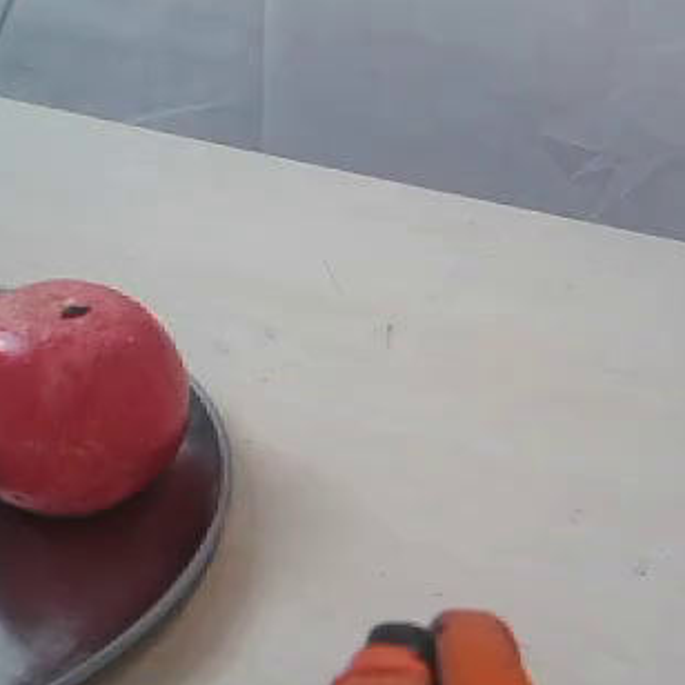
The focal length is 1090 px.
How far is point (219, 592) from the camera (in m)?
0.37
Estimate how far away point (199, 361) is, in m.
0.49
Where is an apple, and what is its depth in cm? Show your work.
Position in the image: (65, 399)
Edges: (65, 281), (65, 514)
Apparent size = 514 - 281 = 233 px
Actual size: about 8.0 cm
Depth = focal length * actual size / apparent size = 1090 * 8.0 / 233 = 37.4 cm
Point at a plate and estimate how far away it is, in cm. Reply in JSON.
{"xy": [65, 646], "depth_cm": 34.0}
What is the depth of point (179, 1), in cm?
78.7
